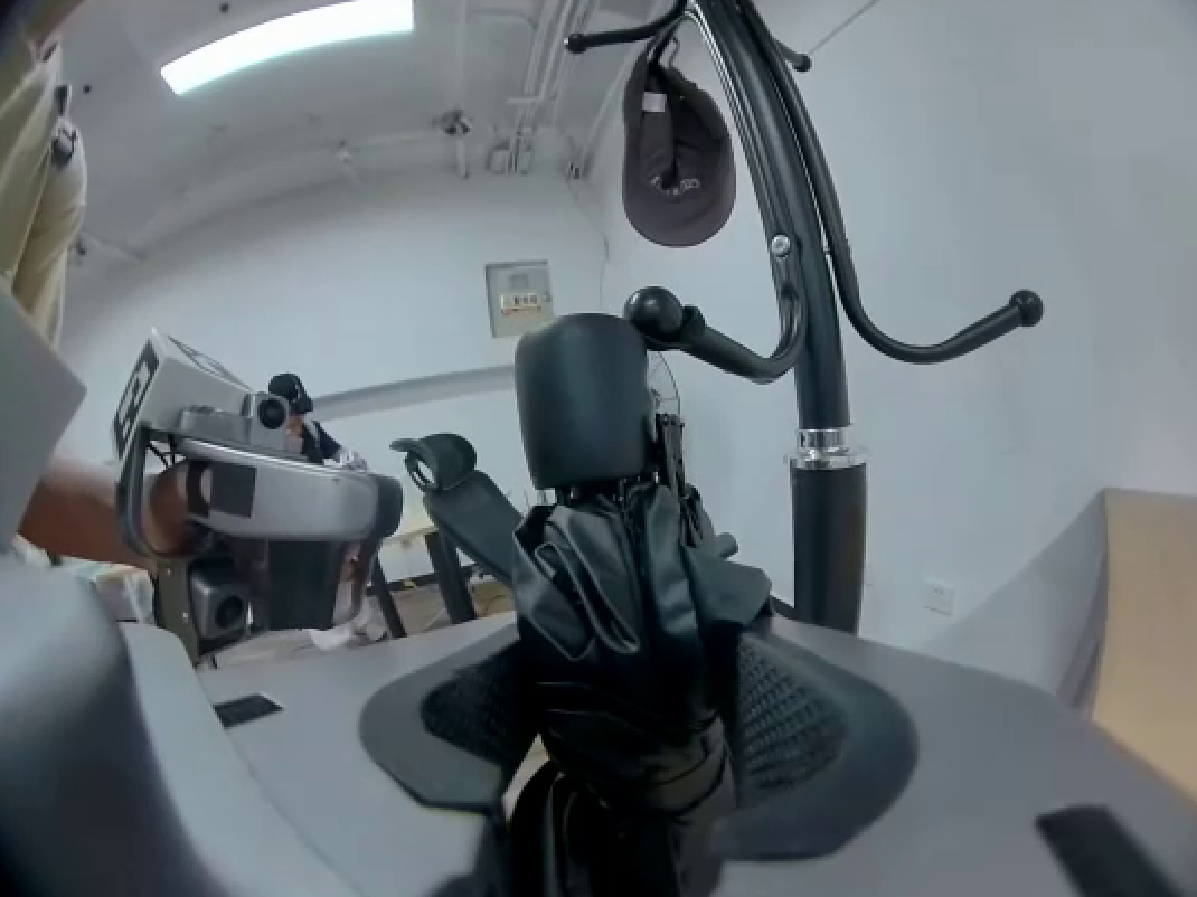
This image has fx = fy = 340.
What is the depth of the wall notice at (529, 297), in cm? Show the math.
Real size ≈ 47.4 cm
Edge pixels: (489, 302), (552, 295)
Apparent size = √((552 − 489)² + (302 − 295)²) = 63 px
Depth = focal length × real size / apparent size = 340 × 47.4 / 63 = 255.8 cm
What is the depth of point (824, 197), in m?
0.17
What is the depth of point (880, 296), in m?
0.82
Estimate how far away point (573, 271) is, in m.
2.52
